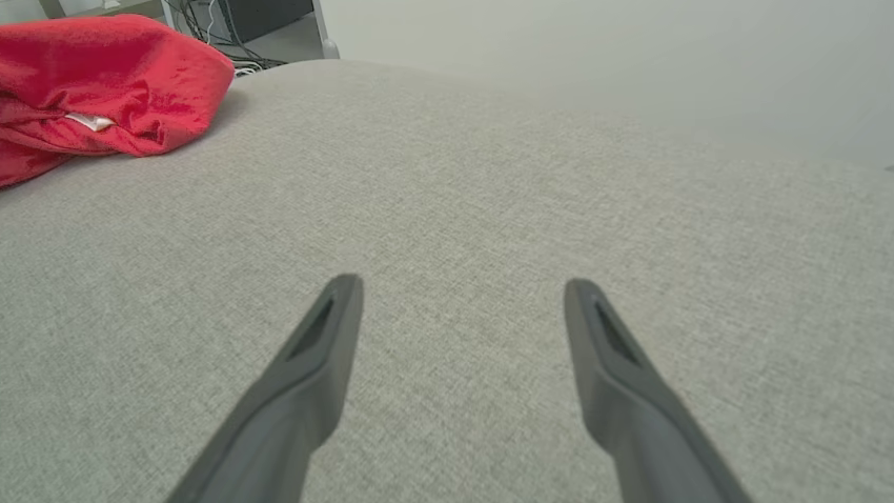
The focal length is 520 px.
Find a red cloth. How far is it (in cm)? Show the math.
Pixel: (115, 67)
Edge pixels: (48, 21), (81, 155)
Size in the image = sqrt((81 - 48)**2 + (155 - 21)**2) = 138 px
True size ~ 9.3 cm
Depth = focal length * true size / size in the image = 520 * 9.3 / 138 = 35.0 cm
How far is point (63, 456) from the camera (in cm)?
18.1
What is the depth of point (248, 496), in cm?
6.2
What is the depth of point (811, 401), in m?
0.165
